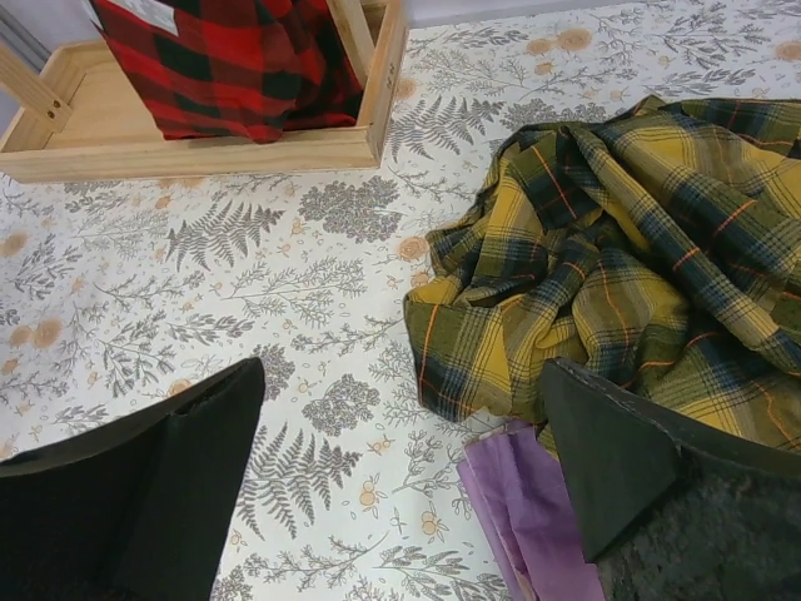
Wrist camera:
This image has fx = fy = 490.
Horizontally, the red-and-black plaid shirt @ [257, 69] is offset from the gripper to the left.
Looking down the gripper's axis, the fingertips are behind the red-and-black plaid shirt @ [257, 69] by 0.276 meters.
